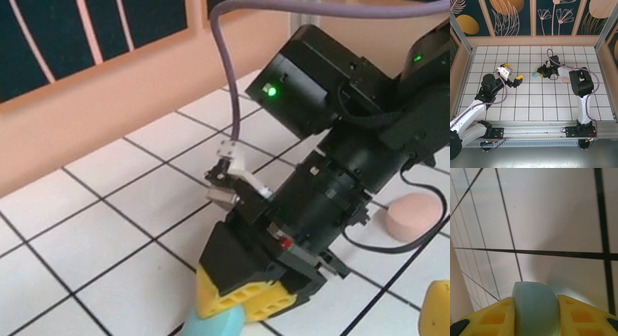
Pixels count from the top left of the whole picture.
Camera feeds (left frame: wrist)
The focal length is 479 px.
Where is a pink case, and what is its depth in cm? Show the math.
Position in the image: (410, 217)
Edges: (399, 197), (425, 231)
Span in the image = sqrt((425 - 399)^2 + (231 - 197)^2) = 43 px
Physical span ≈ 4.3 cm
Depth = focal length * physical span / span in the image = 479 * 4.3 / 43 = 47.9 cm
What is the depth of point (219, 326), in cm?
35.6
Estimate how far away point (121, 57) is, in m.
0.66
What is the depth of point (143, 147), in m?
0.66
